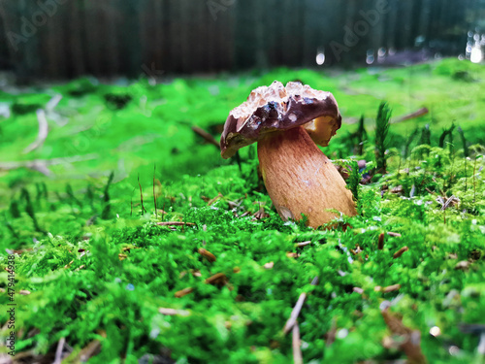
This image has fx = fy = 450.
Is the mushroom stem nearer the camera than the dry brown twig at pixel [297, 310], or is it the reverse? the dry brown twig
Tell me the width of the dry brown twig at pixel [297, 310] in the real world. about 0.3 cm
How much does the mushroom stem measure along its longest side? about 5.9 cm
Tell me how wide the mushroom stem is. about 4.0 cm
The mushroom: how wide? about 6.8 cm
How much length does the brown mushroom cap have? about 6.2 cm
